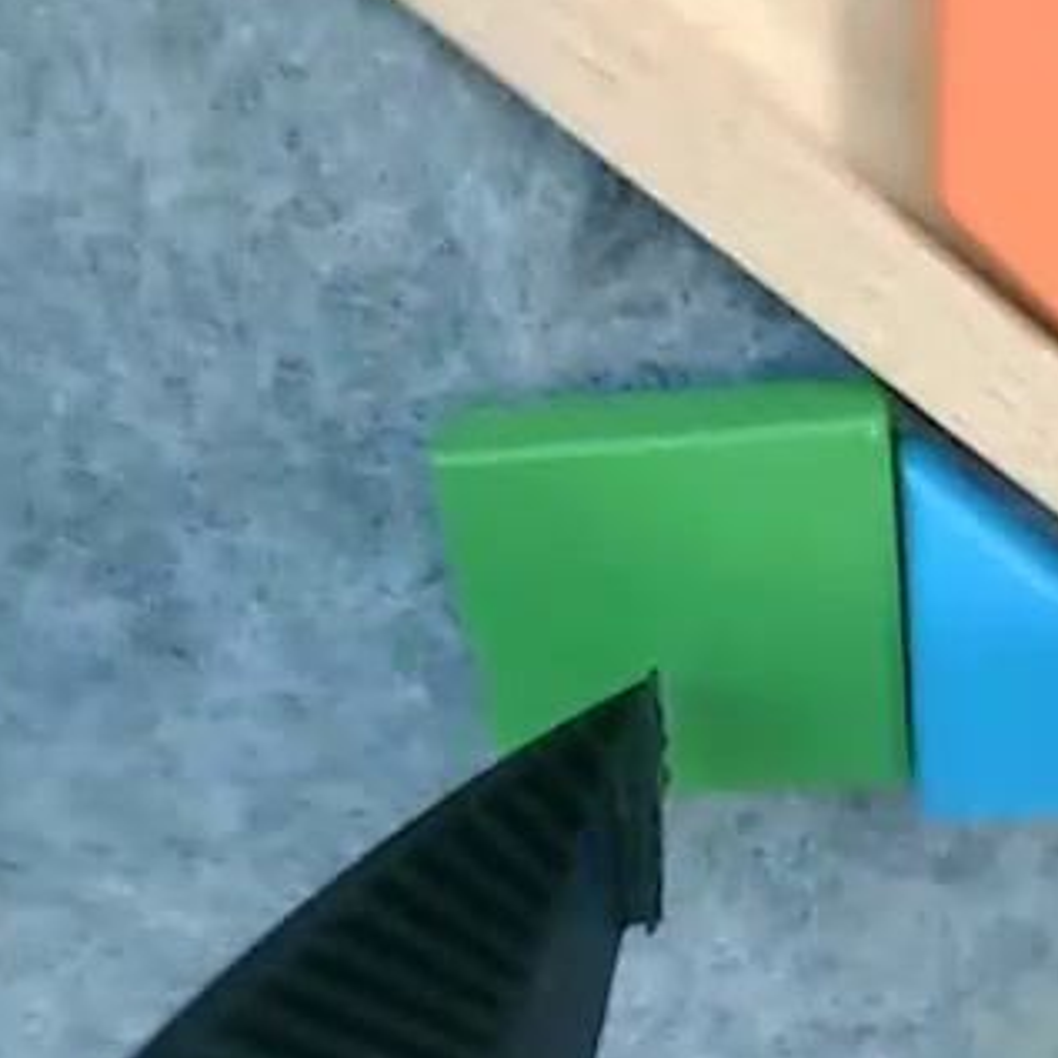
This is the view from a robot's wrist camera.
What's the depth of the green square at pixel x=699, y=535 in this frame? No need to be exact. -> about 12 cm
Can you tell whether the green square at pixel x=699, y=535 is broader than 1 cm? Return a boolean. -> true
